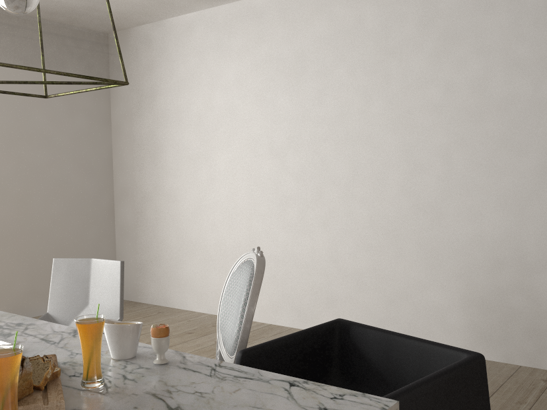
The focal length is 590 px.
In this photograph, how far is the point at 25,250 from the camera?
4.66 metres

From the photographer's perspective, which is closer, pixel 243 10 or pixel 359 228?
pixel 359 228

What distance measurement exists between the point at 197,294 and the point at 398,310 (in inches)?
69.4

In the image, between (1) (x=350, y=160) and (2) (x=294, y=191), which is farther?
(2) (x=294, y=191)

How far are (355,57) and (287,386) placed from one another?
2.83 m

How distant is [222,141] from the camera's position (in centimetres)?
450

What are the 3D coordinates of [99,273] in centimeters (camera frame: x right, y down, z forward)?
(-73, 29, 248)

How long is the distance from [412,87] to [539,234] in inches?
44.6

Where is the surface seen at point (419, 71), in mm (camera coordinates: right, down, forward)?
(878, -801, 3513)

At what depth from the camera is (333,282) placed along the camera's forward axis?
3.95 meters

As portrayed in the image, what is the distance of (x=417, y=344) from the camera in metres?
1.68

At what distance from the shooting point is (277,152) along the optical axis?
4.19 m

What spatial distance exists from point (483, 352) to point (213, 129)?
2.52 meters

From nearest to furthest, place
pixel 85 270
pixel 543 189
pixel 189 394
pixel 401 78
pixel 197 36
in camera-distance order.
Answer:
pixel 189 394, pixel 85 270, pixel 543 189, pixel 401 78, pixel 197 36

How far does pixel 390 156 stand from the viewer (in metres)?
3.65

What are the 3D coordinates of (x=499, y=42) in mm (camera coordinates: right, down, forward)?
(1249, -897, 3224)

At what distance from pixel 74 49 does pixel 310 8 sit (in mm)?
3049

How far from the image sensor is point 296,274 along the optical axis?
4.13 metres

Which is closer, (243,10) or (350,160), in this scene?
(350,160)

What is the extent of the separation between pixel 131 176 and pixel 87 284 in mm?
2761

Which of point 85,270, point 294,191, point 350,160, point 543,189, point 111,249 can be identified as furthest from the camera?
point 111,249

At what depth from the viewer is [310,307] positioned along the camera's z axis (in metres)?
4.07

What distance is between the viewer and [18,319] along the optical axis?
210cm
